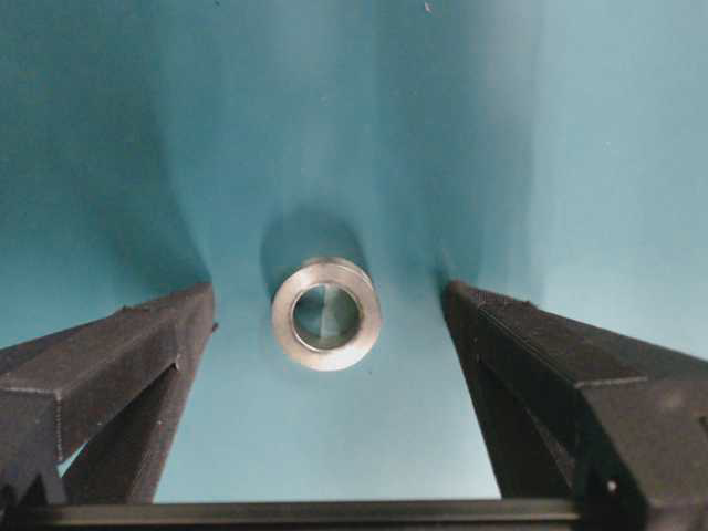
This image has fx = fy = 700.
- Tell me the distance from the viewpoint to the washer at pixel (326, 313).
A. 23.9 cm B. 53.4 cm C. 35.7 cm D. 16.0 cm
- D
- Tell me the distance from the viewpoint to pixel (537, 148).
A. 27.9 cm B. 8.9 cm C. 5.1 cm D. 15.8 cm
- D
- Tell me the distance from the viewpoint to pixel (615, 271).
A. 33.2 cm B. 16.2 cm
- B
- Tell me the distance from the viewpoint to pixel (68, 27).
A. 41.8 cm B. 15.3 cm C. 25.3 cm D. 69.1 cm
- B
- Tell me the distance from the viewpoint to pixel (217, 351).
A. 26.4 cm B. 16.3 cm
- B
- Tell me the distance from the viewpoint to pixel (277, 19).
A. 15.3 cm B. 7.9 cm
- A
